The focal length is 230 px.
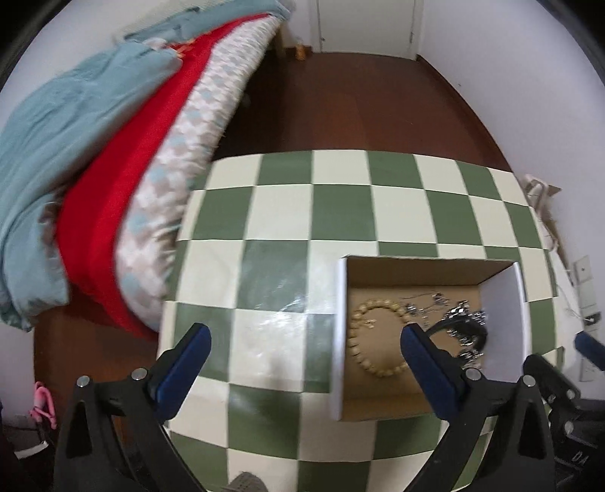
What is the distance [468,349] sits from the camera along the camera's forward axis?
0.603ft

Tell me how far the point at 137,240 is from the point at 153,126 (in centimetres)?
24.6

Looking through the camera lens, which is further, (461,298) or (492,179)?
(492,179)

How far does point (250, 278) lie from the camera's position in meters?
0.24

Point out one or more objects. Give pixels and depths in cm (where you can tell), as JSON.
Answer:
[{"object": "bedding", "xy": [98, 162]}, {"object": "glossy checkered tabletop", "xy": [265, 333], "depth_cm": 21.7}]

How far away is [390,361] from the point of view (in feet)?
0.64

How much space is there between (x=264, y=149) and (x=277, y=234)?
0.80 m

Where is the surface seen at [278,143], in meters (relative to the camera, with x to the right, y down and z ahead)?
(-0.112, -0.492, 0.920)

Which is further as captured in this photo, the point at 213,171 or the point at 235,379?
the point at 213,171

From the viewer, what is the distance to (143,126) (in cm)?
32.6

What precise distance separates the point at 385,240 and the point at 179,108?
475 mm

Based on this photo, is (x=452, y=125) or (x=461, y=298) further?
(x=452, y=125)

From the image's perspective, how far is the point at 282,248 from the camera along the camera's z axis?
0.819 feet

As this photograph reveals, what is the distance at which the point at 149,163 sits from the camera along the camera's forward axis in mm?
297

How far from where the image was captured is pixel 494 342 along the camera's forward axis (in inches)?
6.55

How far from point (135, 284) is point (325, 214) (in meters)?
0.26

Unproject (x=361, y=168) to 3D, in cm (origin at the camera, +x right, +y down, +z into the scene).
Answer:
(7.5, -11.7, 28.5)

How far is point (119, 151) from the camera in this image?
298 millimetres
